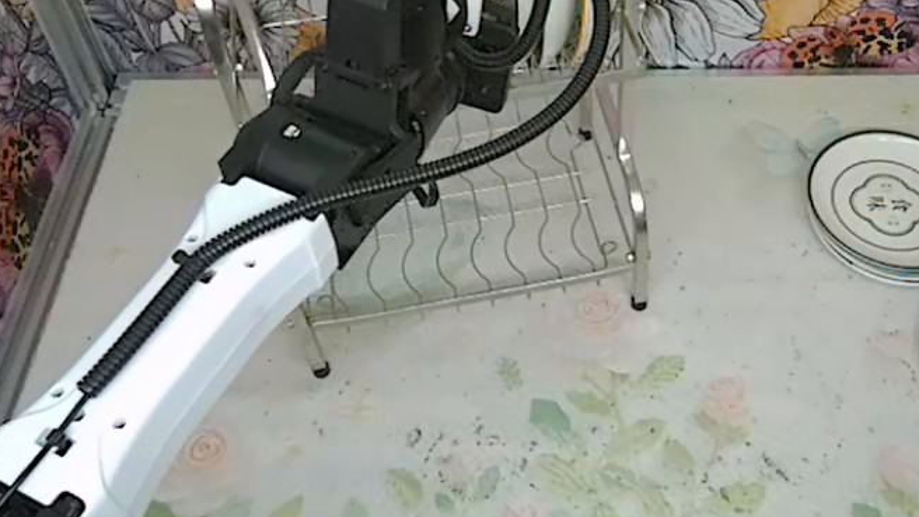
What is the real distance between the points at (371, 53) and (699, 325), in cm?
55.8
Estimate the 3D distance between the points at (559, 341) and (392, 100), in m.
0.51
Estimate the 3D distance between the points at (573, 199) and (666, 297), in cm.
13.4
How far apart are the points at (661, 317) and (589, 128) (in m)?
0.24
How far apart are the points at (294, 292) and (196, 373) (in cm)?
6.8
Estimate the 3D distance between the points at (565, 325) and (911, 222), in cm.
36.8
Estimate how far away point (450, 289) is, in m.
0.99
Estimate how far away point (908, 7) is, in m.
1.21
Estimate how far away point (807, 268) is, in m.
1.08
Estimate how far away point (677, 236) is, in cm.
108.9
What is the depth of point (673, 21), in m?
1.23
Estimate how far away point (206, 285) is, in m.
0.50
